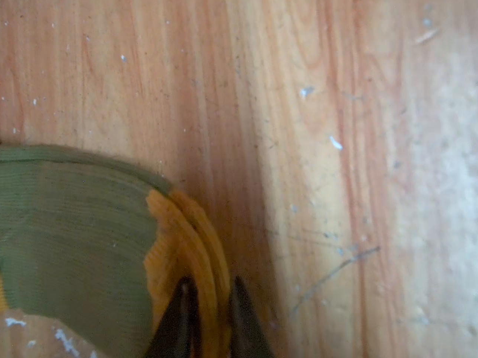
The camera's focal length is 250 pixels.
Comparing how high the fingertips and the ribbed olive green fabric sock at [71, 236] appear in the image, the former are lower.
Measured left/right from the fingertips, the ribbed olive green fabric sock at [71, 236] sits 6.9cm to the left.
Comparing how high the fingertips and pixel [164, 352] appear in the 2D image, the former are higher.
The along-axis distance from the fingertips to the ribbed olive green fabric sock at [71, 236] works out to 3.7cm.
